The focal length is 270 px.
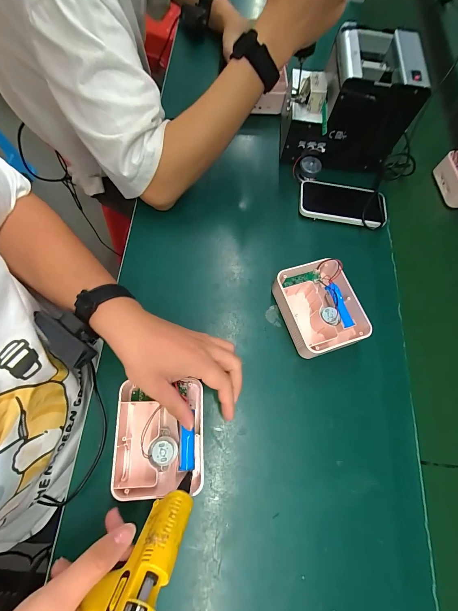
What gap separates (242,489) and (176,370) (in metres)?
0.18

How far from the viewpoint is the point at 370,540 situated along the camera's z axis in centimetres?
31.4

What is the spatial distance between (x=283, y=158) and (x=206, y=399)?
0.43 m

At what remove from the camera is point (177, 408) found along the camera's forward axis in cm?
30.7

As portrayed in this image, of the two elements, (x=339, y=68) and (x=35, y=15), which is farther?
(x=339, y=68)

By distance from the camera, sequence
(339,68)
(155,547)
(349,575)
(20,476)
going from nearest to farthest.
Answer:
(155,547) < (20,476) < (349,575) < (339,68)

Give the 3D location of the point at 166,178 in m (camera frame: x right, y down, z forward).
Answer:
(-0.092, -0.184, 0.413)

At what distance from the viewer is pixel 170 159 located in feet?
1.31

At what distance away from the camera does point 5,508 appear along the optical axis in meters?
0.26

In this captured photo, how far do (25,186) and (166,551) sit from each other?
0.43 metres

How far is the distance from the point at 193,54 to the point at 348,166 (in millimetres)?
494

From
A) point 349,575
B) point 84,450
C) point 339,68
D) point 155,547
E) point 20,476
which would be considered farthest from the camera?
point 84,450

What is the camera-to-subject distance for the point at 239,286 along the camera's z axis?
0.43 meters

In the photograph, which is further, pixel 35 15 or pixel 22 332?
pixel 35 15

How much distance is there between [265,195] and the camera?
20.98 inches

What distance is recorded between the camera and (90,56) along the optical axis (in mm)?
327

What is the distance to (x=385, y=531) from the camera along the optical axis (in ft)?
1.04

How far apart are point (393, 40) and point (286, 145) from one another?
0.19m

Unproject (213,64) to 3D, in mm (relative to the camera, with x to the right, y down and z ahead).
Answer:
(-39, -572, 690)

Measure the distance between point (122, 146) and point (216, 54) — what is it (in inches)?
18.80

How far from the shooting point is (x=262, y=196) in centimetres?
53.4

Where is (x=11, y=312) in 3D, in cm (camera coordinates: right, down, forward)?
(-20.7, 0.8, 25.9)

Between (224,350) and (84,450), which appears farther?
(84,450)
